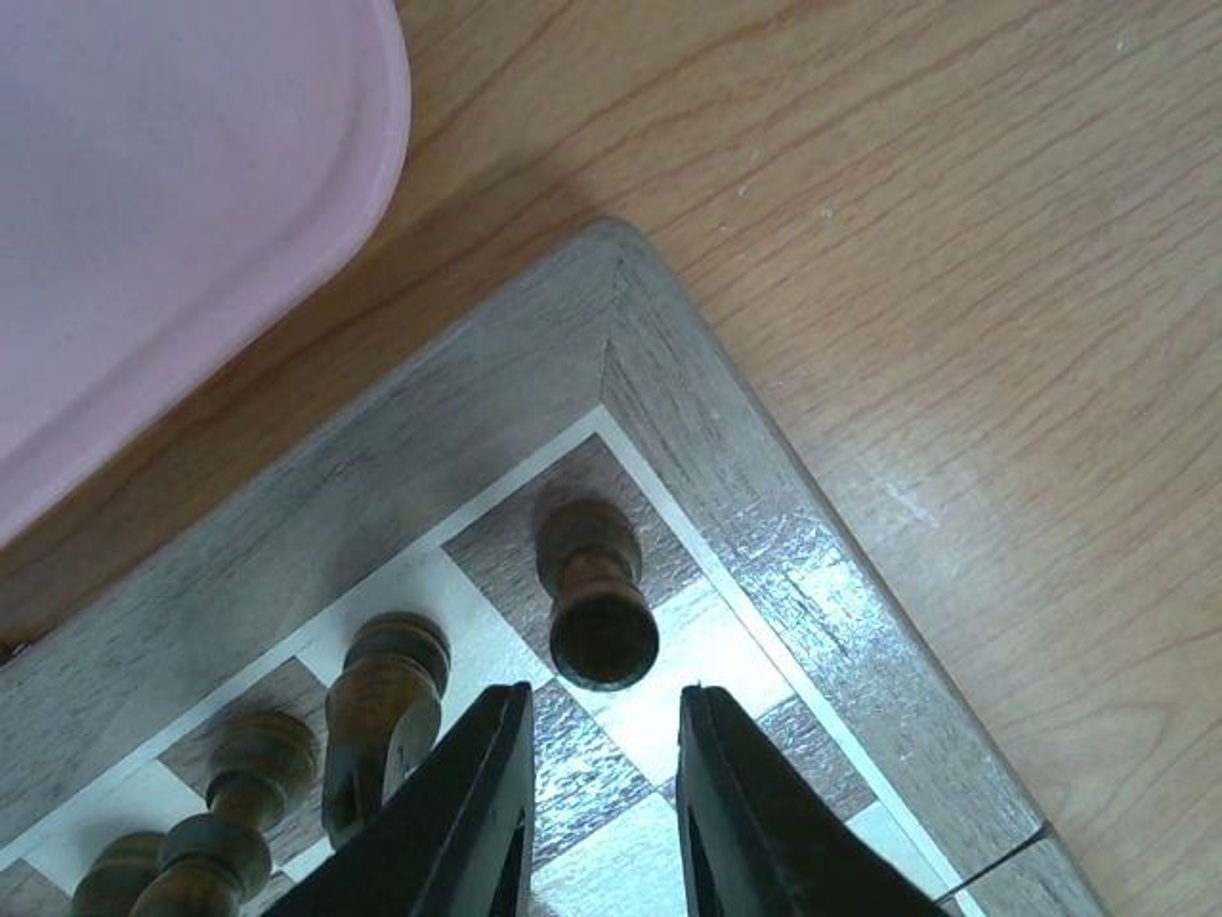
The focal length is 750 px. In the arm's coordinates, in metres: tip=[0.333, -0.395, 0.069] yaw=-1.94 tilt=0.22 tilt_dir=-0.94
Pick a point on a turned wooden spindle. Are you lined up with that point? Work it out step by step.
Turned wooden spindle: pixel (587, 549)
Where the gripper would land: (577, 569)
Offset right in the image ≈ -0.001 m
Offset up in the image ≈ 0.017 m
Image right, in the arm's axes = (cos(yaw), sin(yaw)) = (cos(-1.94), sin(-1.94)) = (-0.361, -0.933)
Image up, in the arm's axes = (-sin(yaw), cos(yaw)) = (0.933, -0.361)
Move = offset right * image right + offset up * image up = -0.001 * (-0.361, -0.933) + 0.017 * (0.933, -0.361) = (0.016, -0.005) m
Target = tip + move = (0.333, -0.395) + (0.016, -0.005) = (0.349, -0.400) m
Length of the move = sqrt(0.016^2 + (-0.005)^2) = 0.017 m
Lined up (within 0.02 m)? 0.017 < 0.02, so yes
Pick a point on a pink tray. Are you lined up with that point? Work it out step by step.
Pink tray: pixel (201, 153)
Where the gripper would land: (577, 569)
Offset right in the image ≈ -0.062 m
Offset up in the image ≈ 0.076 m
Image right, in the arm's axes = (cos(yaw), sin(yaw)) = (cos(-1.94), sin(-1.94)) = (-0.361, -0.933)
Image up, in the arm's axes = (-sin(yaw), cos(yaw)) = (0.933, -0.361)
Move = offset right * image right + offset up * image up = -0.062 * (-0.361, -0.933) + 0.076 * (0.933, -0.361) = (0.093, 0.030) m
Target = tip + move = (0.333, -0.395) + (0.093, 0.030) = (0.426, -0.365) m
Length of the move = sqrt(0.093^2 + 0.030^2) = 0.098 m
Lined up (within 0.02 m)? 0.098 >= 0.02, so no
